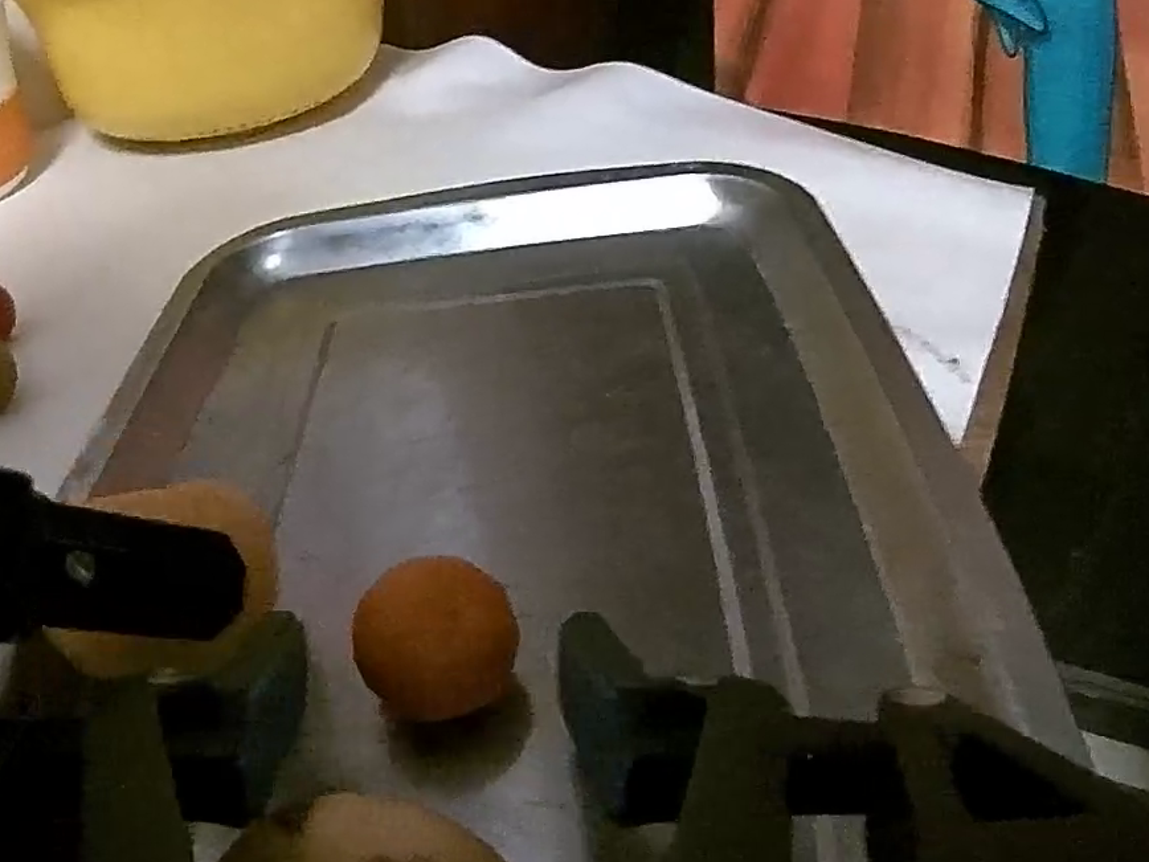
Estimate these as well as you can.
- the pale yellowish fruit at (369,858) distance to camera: 99 millimetres.
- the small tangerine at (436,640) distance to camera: 161 millimetres.
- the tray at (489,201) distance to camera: 322 millimetres.
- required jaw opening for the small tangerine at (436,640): 29 millimetres.
